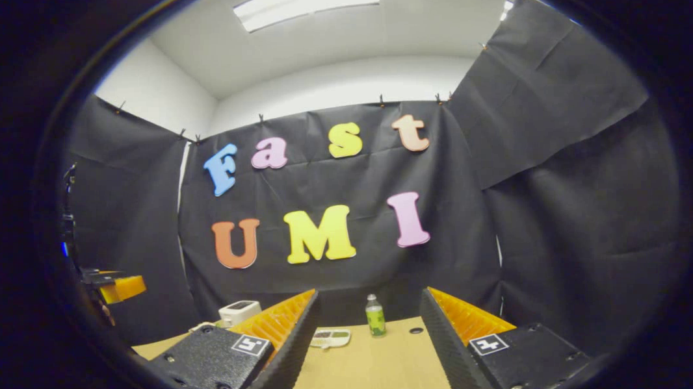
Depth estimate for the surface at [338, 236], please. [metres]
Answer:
About 1.041 m.
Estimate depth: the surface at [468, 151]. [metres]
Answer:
About 1.089 m.
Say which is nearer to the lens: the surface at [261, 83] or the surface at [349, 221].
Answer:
The surface at [349, 221].
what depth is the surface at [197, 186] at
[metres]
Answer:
About 1.079 m.
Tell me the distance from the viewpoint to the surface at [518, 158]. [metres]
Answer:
About 0.674 m.
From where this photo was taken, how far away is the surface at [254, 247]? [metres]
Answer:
About 1.021 m.
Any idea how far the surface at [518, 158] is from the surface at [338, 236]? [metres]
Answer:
About 0.970 m.
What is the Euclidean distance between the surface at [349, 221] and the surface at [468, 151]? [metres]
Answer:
About 0.853 m.
